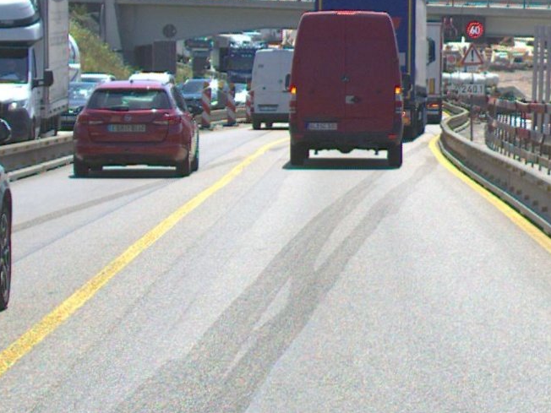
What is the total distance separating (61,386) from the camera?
13925mm

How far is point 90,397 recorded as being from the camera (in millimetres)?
13539

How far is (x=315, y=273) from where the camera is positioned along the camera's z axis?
71.6 ft

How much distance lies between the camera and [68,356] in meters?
15.3

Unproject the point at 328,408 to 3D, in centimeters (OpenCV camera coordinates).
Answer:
(24, 90, 1308)

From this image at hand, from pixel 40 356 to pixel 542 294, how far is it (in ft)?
18.9

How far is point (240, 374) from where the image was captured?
14565 millimetres

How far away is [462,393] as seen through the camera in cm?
1375

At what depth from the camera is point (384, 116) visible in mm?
48560

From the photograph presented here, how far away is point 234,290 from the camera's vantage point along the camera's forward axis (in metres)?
20.1

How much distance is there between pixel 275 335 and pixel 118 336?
0.92 m

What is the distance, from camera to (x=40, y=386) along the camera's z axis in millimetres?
13893

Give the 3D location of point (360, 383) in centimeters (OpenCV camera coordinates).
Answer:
(42, 86, 1422)

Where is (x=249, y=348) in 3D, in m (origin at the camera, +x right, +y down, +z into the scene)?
(-0.14, 0.78, 16.03)
